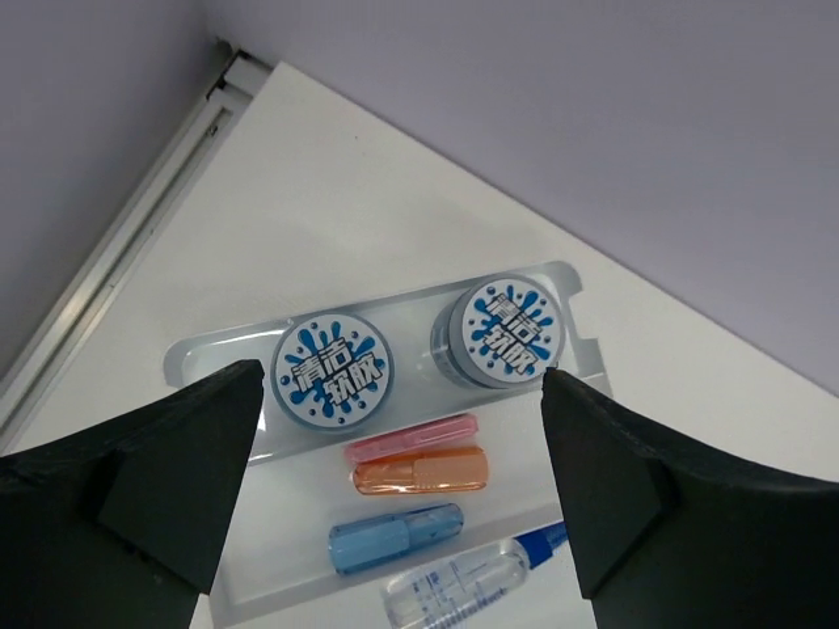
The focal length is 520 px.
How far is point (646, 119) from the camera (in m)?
0.249
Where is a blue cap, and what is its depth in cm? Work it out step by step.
Location: (396, 539)
Opposite edges: (329, 553), (463, 519)
Apparent size = sqrt((463 - 329)**2 + (553 - 519)**2) = 138 px
Physical size ~ 8.5 cm
Distance from the camera = focal length * physical size / apparent size = 520 * 8.5 / 138 = 32.0 cm
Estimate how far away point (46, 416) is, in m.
0.303
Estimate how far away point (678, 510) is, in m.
0.070
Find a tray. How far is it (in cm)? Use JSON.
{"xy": [197, 361], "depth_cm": 31.9}
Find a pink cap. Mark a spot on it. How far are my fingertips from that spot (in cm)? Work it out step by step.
Where the fingertips would meet: at (398, 376), depth ~ 14.9 cm
Pink cap: at (409, 439), depth ~ 31.9 cm
Ahead = object depth - fingertip depth = 31.9 - 14.9 = 17.0 cm
Right of the fingertips ~ 0.0 cm
Down from the fingertips ~ 5.8 cm
Distance = sqrt(ahead**2 + right**2 + down**2) = sqrt(17.0**2 + 0.0**2 + 5.8**2) = 18.0 cm
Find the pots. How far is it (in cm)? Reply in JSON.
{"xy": [328, 371], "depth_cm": 26.5}
